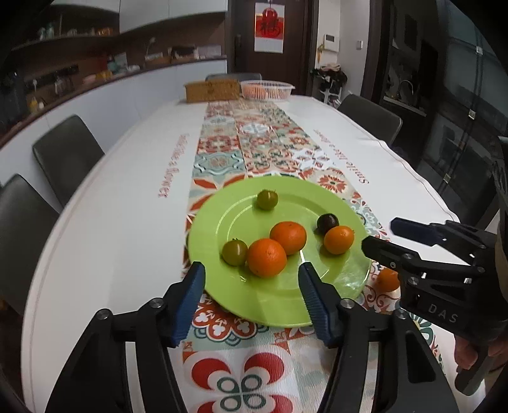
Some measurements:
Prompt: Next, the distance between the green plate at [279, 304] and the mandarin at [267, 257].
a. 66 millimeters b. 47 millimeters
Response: b

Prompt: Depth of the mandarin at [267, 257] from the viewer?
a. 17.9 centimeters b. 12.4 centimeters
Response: a

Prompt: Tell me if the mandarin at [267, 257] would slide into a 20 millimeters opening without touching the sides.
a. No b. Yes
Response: a

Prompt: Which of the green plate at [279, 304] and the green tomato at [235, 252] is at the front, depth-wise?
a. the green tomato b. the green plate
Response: b

